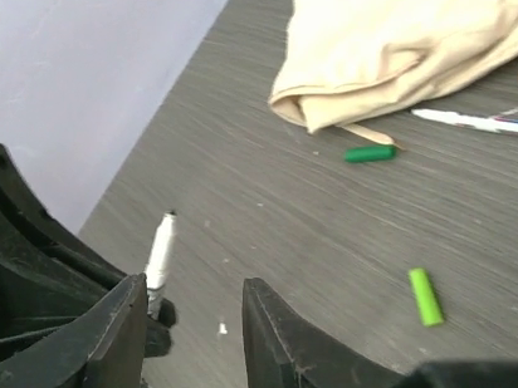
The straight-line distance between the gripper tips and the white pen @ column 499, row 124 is 0.311 meters.
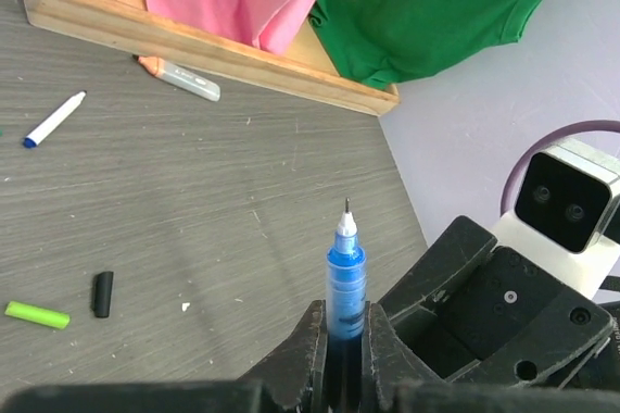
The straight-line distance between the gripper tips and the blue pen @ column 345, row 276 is 0.052 meters.
